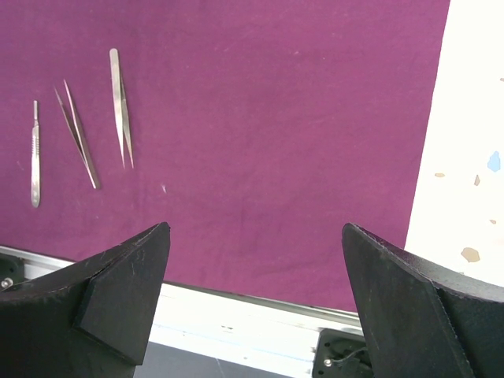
| remaining fingertip advance to the tweezers seen at x=74, y=124 (centimetres) | 21.6 |
| end effector lateral offset to the tweezers seen at x=74, y=124 (centimetres) | left by 21.8 |
